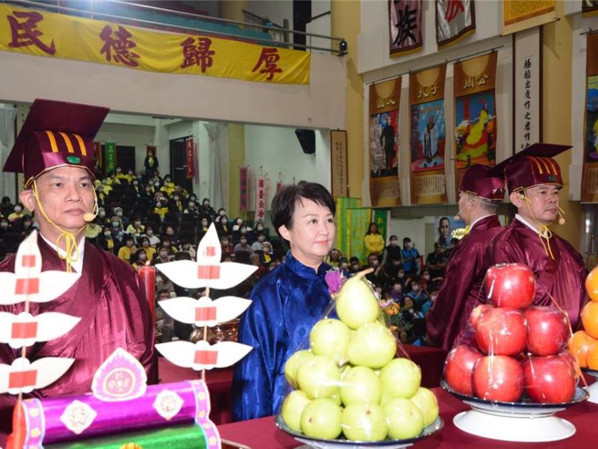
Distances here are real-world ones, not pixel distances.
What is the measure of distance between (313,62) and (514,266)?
9.43 m

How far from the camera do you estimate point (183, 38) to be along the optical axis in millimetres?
8851

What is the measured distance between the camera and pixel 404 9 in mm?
9556

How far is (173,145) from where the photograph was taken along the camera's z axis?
1798 centimetres

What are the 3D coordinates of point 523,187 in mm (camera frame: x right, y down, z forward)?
(892, -148, 2691)

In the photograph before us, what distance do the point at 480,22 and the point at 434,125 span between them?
145cm

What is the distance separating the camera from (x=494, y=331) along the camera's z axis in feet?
3.93

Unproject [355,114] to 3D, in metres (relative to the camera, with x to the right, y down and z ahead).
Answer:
(0.89, -1.74, 10.67)

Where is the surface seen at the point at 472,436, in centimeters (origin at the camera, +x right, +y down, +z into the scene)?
(31, 38, 123)

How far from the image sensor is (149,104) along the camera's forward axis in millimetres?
8958

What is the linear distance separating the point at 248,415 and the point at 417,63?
8.61 meters

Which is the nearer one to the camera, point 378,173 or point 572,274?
point 572,274

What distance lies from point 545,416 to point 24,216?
925 cm

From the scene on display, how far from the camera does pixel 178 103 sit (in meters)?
9.16

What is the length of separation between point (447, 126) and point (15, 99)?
542 cm

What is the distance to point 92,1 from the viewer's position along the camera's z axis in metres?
8.53

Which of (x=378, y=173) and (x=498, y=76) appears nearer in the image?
(x=498, y=76)

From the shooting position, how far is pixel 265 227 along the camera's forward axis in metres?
14.2

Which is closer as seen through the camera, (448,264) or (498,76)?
(448,264)

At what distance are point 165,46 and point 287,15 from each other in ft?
18.7

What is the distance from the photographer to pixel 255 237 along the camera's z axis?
1140 centimetres

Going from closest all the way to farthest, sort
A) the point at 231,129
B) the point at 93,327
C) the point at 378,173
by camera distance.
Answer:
the point at 93,327 → the point at 378,173 → the point at 231,129

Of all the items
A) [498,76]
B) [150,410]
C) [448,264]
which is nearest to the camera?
[150,410]
